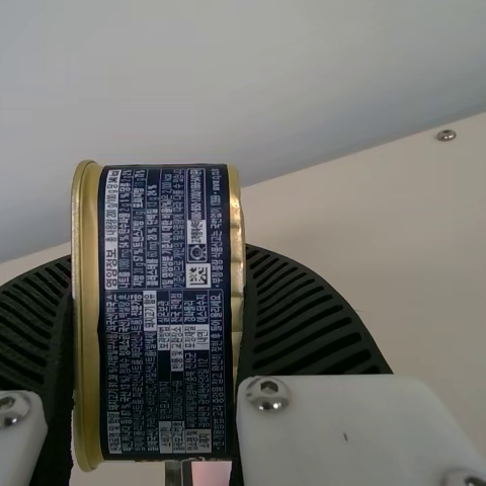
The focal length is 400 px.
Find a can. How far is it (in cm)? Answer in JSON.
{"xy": [159, 277], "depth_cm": 10.2}
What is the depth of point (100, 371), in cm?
10.1
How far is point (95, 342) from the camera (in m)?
0.101
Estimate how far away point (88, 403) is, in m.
0.100
